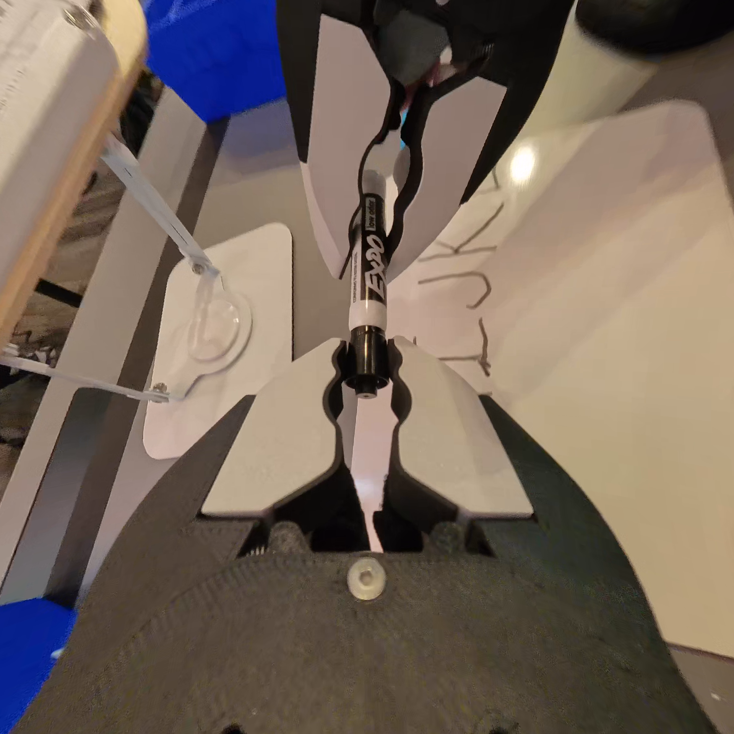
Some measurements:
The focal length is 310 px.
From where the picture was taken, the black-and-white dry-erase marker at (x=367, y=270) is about 13.4 centimeters away.
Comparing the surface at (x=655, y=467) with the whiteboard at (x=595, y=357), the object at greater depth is the whiteboard at (x=595, y=357).
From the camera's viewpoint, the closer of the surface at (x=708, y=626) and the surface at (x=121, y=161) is the surface at (x=708, y=626).
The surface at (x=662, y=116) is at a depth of 21.2 centimeters.
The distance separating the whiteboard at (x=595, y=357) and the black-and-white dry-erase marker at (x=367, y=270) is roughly 15.1 centimeters.
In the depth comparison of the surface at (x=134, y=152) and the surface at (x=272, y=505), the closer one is the surface at (x=272, y=505).
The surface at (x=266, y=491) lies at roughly 6.6 centimeters from the camera.
